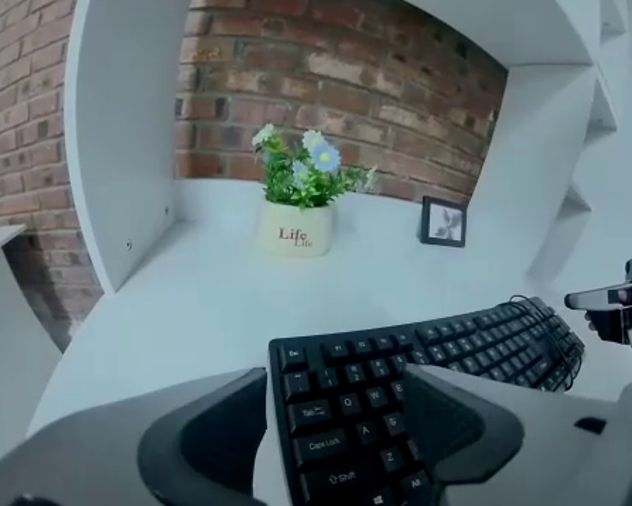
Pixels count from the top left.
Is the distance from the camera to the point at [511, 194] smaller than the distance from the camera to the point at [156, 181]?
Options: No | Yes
No
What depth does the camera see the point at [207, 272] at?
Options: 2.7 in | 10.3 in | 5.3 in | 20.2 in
10.3 in
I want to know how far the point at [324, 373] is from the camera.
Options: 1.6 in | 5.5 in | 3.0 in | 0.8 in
5.5 in
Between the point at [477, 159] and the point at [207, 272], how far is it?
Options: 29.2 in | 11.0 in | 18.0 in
29.2 in
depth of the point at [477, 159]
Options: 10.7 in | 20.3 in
20.3 in
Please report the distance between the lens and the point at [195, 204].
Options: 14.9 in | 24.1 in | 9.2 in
14.9 in
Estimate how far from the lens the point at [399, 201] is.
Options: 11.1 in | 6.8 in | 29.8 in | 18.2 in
18.2 in
